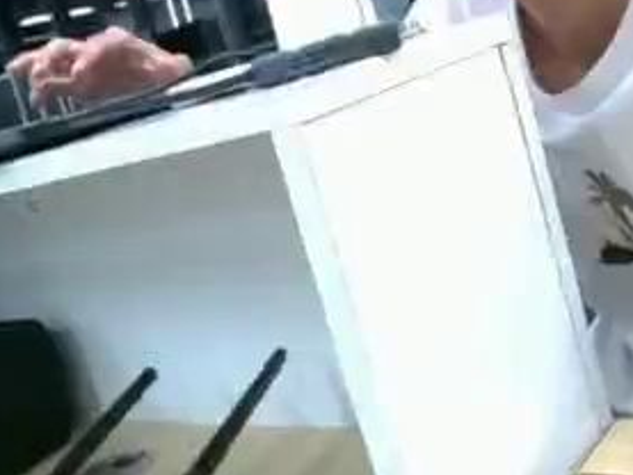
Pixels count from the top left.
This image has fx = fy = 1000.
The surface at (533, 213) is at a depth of 56.1 cm.
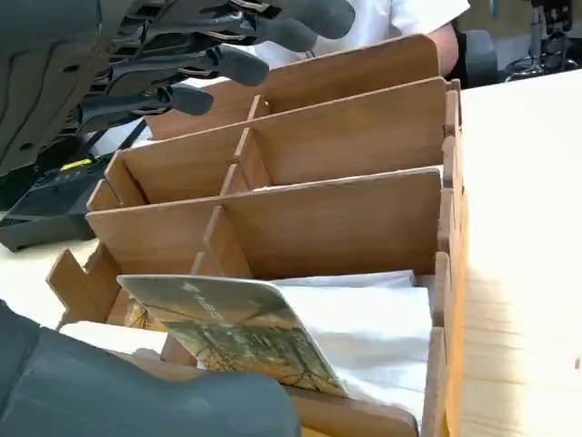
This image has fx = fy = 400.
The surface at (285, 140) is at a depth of 21.6 cm.
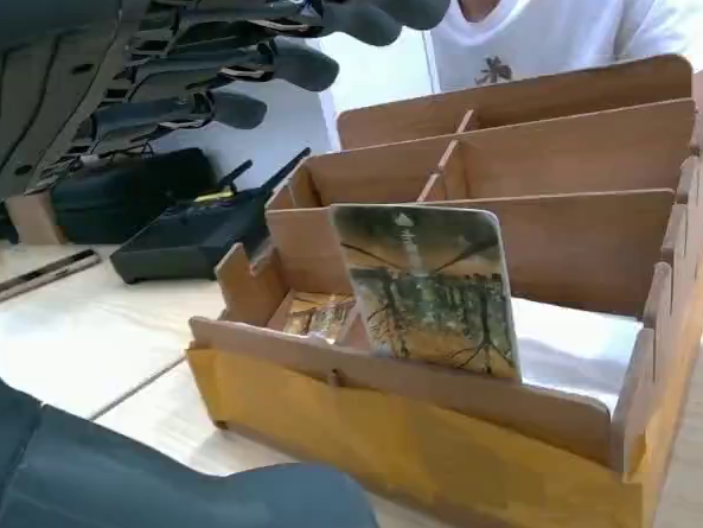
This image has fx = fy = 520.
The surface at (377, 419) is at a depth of 18.7 cm.
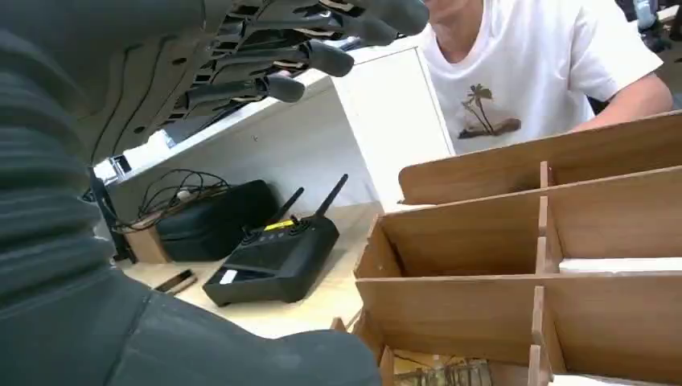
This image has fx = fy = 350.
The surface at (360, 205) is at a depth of 70.0 cm.
